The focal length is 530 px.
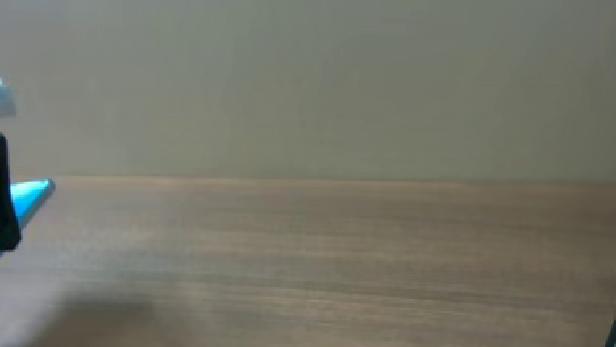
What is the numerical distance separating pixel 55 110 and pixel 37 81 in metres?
0.041

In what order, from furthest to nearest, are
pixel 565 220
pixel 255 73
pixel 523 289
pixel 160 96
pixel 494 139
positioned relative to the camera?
pixel 160 96, pixel 255 73, pixel 494 139, pixel 565 220, pixel 523 289

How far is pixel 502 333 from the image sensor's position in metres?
0.366

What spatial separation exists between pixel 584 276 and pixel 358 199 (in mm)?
256

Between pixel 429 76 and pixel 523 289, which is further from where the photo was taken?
pixel 429 76

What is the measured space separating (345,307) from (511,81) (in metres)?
0.315

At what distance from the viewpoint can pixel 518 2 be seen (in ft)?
1.713

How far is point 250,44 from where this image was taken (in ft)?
2.018

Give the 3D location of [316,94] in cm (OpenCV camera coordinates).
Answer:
(1.2, -9.2, 62.0)

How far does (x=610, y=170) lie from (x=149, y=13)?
0.561 metres

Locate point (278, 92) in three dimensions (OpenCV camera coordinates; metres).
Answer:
(-0.033, -0.095, 0.631)

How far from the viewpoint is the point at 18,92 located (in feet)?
2.382

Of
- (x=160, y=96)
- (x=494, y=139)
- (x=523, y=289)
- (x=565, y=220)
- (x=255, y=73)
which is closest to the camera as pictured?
(x=523, y=289)

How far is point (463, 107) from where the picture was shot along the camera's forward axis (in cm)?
58.1

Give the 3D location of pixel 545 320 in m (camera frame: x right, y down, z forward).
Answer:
(0.178, 0.109, 0.371)

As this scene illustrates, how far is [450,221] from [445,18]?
0.702 ft

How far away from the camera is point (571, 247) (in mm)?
456

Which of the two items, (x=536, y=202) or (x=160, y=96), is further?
(x=160, y=96)

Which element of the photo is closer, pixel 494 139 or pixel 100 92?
pixel 494 139

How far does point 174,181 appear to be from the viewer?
27.79 inches

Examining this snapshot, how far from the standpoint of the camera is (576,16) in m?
0.513

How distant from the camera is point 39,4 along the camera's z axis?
663 millimetres

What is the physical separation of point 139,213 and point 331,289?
289 millimetres
